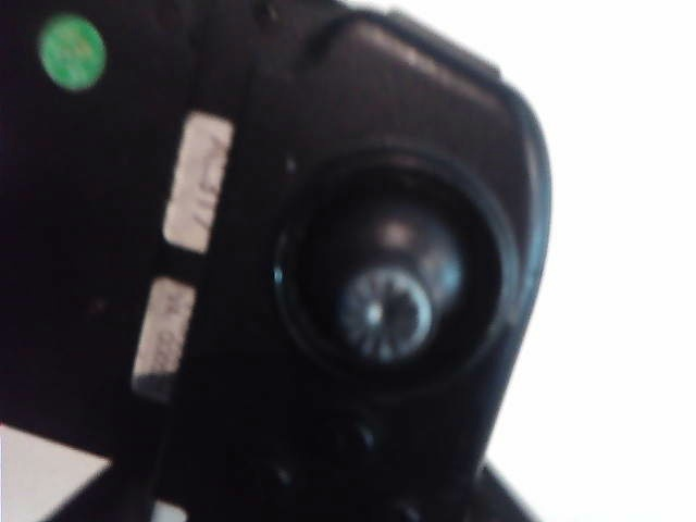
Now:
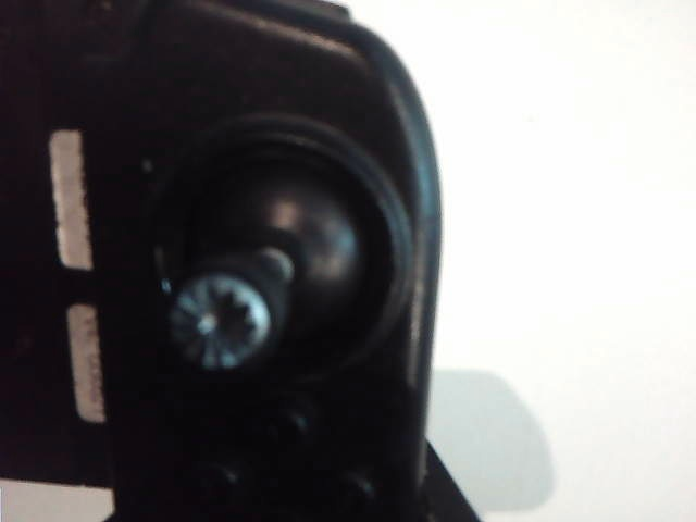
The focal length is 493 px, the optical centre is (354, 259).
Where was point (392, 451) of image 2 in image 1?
moved
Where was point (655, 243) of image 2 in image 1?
out of view
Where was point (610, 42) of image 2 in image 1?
out of view
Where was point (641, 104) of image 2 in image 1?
out of view
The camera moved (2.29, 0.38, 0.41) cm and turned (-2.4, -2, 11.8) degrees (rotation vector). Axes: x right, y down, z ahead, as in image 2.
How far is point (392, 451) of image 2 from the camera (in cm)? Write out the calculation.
Same point in image 1: it moved, so can't triangulate
Depth ≈ 6.3 cm
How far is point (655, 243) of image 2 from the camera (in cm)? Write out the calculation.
Same point in image 1: out of view, so can't triangulate
Depth ≈ 9.2 cm
